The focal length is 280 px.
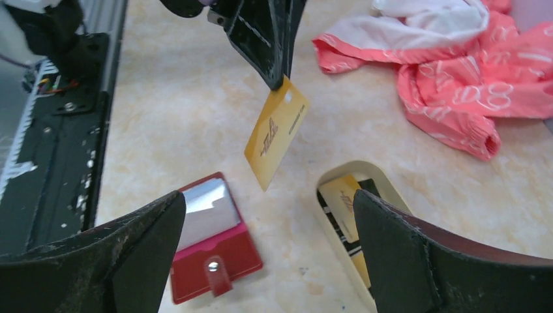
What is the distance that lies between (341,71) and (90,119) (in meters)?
0.43

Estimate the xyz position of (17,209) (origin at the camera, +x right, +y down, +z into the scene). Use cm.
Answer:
(-35.7, 7.0, 38.4)

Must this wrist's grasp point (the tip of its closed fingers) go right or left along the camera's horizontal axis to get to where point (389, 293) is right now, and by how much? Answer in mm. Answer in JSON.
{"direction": "right", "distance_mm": 46}

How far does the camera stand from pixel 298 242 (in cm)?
36.7

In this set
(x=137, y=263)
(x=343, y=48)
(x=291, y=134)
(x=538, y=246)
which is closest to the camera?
(x=137, y=263)

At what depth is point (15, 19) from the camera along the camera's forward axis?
1.269ft

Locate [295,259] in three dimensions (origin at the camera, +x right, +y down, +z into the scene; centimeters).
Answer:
(2.3, 12.8, 35.7)

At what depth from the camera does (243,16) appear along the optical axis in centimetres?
24.2

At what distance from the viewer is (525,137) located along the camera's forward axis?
0.44 metres

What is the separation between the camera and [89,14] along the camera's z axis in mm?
598

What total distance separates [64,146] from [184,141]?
187 mm

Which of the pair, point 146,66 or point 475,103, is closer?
point 475,103

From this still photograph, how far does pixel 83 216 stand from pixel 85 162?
0.09 metres

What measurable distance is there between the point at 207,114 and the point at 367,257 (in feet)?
1.29

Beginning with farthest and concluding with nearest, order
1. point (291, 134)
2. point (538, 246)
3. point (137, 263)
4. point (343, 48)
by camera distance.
point (343, 48), point (538, 246), point (291, 134), point (137, 263)

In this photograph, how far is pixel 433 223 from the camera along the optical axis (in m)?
0.38

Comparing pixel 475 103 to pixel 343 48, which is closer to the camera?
pixel 475 103

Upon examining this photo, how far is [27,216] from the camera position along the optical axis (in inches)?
14.93

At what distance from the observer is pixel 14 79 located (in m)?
0.50

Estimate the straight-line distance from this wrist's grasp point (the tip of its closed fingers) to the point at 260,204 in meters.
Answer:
0.25

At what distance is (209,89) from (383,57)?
1.013 feet

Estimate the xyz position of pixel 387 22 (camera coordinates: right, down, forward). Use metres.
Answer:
(0.192, -0.235, 0.483)

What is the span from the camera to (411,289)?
87 millimetres

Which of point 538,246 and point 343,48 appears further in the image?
point 343,48

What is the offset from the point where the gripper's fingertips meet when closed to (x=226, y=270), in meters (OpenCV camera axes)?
(-0.053, 0.106, 0.169)

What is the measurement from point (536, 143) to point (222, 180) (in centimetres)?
48.8

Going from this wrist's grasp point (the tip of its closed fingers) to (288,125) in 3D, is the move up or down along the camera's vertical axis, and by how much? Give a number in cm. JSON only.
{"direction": "up", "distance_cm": 4.5}
